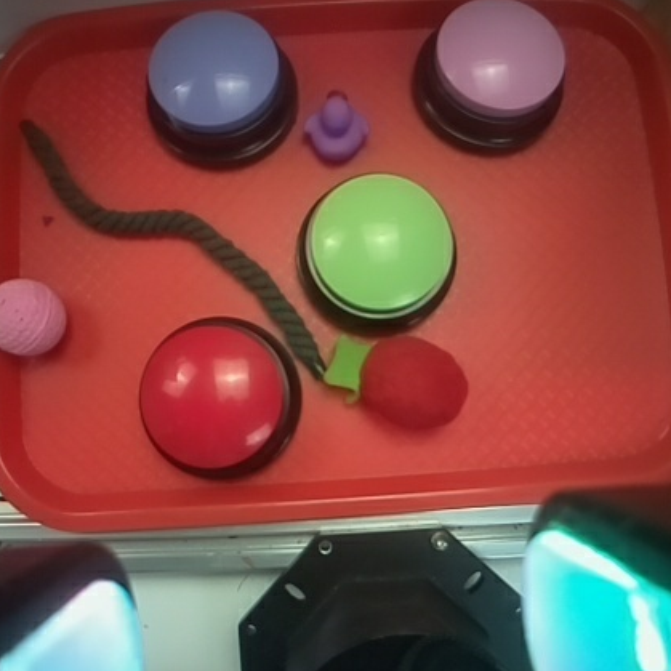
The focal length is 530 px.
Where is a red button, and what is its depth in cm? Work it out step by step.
Position in the image: (218, 393)
Edges: (220, 317), (220, 478)
Apparent size = 478 - 317 = 161 px
True size ≈ 8.1 cm
Distance = focal length * true size / apparent size = 530 * 8.1 / 161 = 26.7 cm
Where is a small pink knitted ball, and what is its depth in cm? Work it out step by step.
Position in the image: (24, 319)
Edges: (23, 279), (23, 356)
Apparent size = 356 - 279 = 77 px
True size ≈ 3.9 cm
Distance = focal length * true size / apparent size = 530 * 3.9 / 77 = 26.8 cm
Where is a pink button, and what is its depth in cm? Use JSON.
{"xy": [498, 61], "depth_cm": 27.4}
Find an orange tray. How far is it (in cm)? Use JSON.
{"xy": [575, 314], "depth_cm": 29.7}
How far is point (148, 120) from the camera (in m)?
0.302
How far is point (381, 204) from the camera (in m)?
0.264
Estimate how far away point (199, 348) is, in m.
0.255
